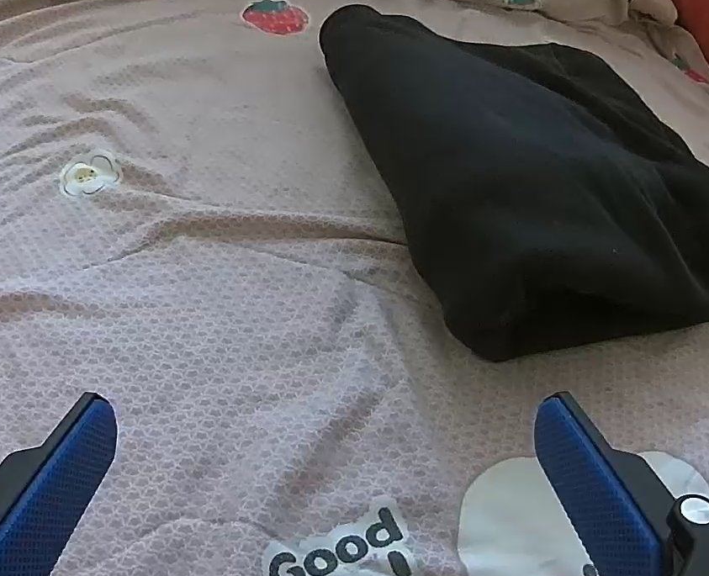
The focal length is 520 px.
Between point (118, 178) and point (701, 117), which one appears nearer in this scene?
point (118, 178)

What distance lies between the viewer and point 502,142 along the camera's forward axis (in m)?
0.199

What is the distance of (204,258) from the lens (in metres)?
0.218

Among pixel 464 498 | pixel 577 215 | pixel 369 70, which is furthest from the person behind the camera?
pixel 369 70

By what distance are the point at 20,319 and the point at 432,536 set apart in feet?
0.563

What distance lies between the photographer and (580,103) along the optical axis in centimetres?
28.0

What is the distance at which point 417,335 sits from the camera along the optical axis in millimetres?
208

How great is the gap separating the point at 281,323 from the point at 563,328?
0.116 metres

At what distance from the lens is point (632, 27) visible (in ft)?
1.757

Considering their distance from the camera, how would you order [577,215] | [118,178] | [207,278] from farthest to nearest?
[118,178] → [207,278] → [577,215]

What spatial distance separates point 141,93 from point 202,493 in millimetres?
256

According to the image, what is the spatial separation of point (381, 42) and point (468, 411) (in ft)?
0.702

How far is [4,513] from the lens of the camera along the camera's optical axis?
0.211ft

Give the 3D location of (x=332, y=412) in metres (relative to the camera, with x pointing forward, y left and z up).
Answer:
(0.175, 0.007, -0.043)

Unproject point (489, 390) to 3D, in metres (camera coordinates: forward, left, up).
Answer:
(0.194, -0.053, -0.040)

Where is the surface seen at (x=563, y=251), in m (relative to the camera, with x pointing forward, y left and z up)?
(0.171, -0.073, 0.012)

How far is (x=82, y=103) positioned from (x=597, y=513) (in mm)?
330

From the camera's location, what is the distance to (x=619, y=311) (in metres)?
0.207

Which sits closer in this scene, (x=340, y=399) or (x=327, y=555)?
(x=327, y=555)

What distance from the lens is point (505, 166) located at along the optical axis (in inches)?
7.47

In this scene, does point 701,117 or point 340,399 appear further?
point 701,117

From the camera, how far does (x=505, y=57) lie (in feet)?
1.001

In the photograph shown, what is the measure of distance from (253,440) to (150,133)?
19.5 centimetres
